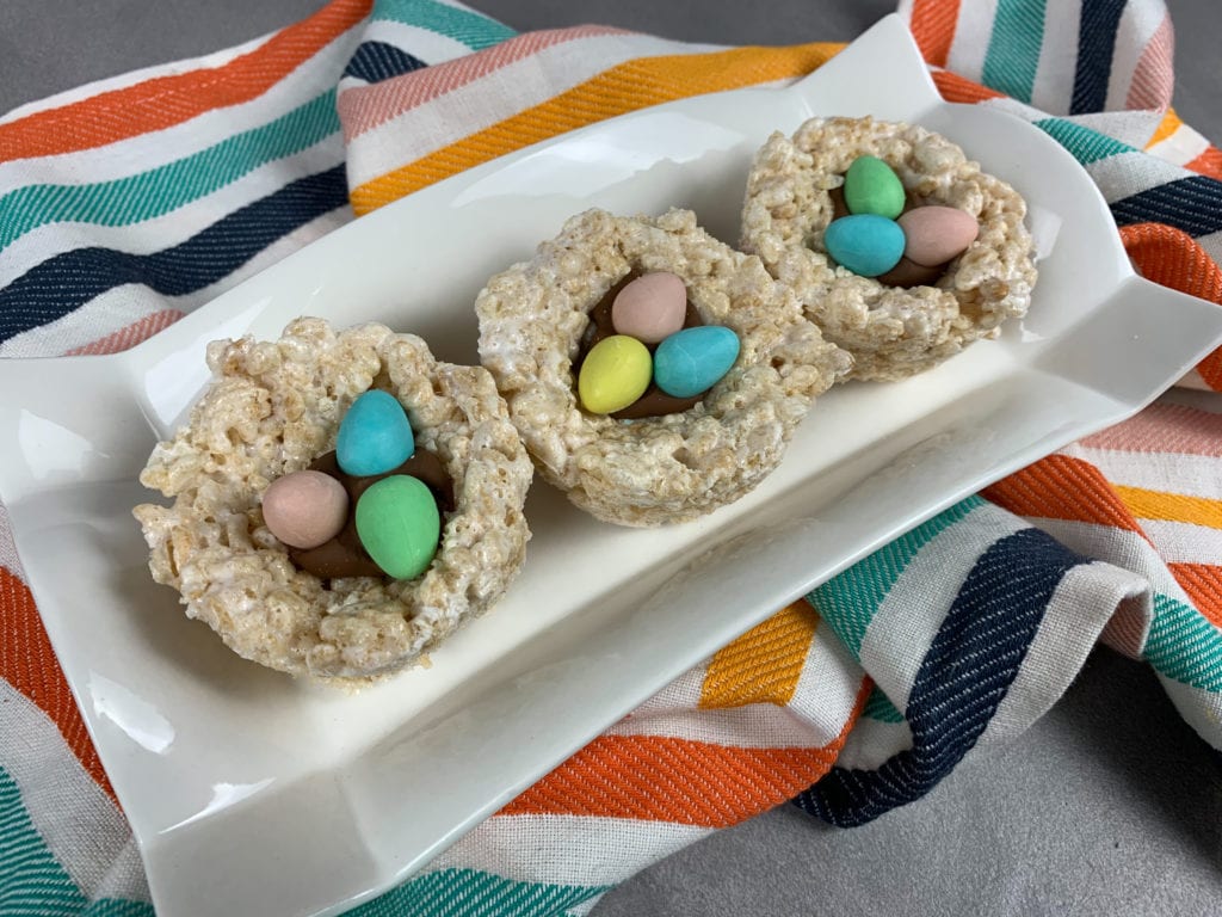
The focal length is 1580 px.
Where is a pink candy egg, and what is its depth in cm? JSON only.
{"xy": [306, 509], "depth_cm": 32.5}
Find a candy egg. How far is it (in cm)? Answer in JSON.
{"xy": [399, 524], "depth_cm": 32.2}
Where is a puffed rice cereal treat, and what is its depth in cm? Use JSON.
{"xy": [292, 439], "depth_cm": 34.3}
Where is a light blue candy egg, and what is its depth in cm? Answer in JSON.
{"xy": [374, 436], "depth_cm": 33.2}
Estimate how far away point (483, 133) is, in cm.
44.2
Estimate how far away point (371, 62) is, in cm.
46.2
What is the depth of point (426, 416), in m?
0.344
